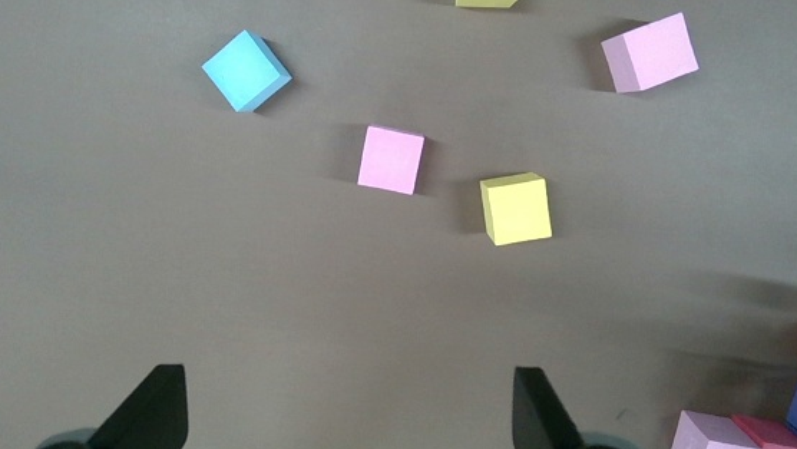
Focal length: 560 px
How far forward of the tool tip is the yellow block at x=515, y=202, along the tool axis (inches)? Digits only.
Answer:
17
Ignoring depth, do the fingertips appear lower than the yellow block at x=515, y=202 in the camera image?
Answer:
yes
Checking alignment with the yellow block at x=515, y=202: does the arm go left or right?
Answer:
right
